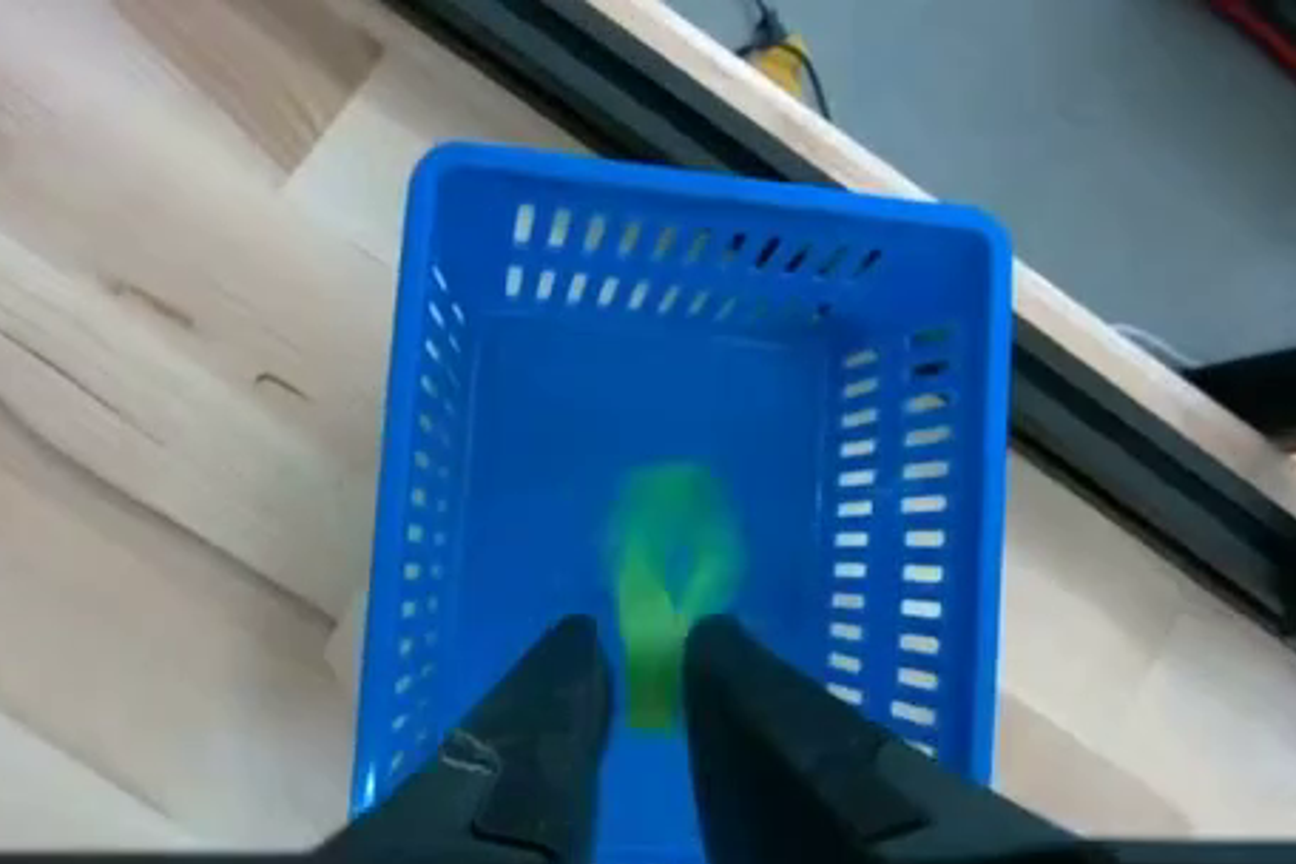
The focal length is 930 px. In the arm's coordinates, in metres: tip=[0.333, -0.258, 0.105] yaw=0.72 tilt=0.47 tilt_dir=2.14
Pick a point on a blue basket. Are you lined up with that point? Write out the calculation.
Blue basket: at (734, 325)
Where the gripper would land: (581, 631)
Offset right in the picture: about 0.036 m
Offset up in the picture: about 0.071 m
Picture right, in the arm's axes = (cos(yaw), sin(yaw)) = (cos(0.72), sin(0.72)) = (0.752, 0.659)
Picture up, in the arm's axes = (-sin(yaw), cos(yaw)) = (-0.659, 0.752)
Move = offset right * picture right + offset up * picture up = 0.036 * (0.752, 0.659) + 0.071 * (-0.659, 0.752) = (-0.020, 0.077) m
Goal = tip + move = (0.333, -0.258) + (-0.020, 0.077) = (0.313, -0.181) m
Distance to move = sqrt((-0.020)^2 + 0.077^2) = 0.080 m
Lined up (within 0.02 m)? 0.080 >= 0.02, so no
